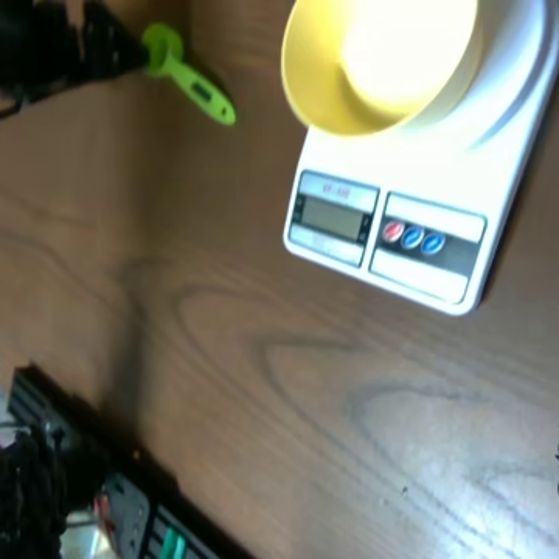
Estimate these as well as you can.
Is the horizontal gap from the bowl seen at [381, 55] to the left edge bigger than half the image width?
yes
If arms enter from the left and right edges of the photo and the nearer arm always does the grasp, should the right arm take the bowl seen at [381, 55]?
yes
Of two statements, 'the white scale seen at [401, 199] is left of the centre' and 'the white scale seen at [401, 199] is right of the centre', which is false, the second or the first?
the first
